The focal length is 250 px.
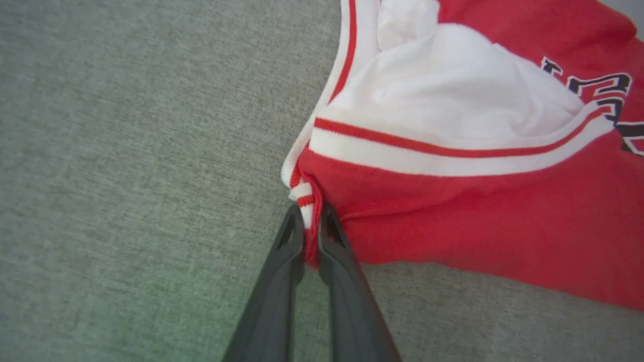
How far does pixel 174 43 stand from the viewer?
4.40 inches

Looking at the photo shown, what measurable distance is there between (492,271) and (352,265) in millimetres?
83

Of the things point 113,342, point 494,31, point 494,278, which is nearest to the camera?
point 113,342

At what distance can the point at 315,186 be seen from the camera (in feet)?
0.308

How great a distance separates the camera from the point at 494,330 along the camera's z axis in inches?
4.27

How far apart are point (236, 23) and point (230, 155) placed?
0.227 feet

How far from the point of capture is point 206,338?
0.293 ft

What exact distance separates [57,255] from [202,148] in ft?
0.213

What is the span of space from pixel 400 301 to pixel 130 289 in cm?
10.5

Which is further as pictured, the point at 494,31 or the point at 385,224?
the point at 494,31

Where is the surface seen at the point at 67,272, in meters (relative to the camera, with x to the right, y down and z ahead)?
(-0.092, 0.035, 0.085)

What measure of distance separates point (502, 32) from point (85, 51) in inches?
8.94

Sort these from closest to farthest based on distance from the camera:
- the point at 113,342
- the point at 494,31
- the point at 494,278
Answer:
the point at 113,342 < the point at 494,278 < the point at 494,31

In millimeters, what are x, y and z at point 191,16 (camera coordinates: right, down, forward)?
(-62, -77, 117)

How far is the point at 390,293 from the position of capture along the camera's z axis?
0.103m

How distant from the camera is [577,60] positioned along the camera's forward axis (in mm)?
165

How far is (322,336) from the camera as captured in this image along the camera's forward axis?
0.097 meters

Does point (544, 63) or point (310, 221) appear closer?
point (310, 221)

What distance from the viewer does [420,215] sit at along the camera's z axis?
0.107 meters

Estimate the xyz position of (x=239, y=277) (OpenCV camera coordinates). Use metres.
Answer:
(-0.031, 0.039, 0.095)

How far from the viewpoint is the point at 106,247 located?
0.293 feet

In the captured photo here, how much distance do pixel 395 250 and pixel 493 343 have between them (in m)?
0.065

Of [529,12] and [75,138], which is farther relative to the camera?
[529,12]
